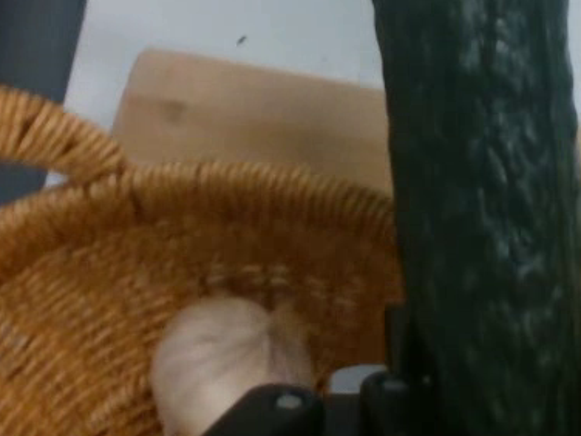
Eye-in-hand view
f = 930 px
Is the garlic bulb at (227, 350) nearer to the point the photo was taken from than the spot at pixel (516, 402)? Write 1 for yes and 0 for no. 0
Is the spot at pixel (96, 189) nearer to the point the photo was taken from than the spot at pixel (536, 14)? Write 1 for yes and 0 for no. 0
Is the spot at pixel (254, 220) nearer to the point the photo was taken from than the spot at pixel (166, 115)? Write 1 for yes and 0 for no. 1
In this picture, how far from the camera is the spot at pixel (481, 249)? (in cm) 13.8 centimetres
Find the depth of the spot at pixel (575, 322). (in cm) 14.6 centimetres
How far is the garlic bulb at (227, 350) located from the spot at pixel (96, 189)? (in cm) 5.7 centimetres
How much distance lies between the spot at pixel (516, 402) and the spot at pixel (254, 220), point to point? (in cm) 13.1 centimetres
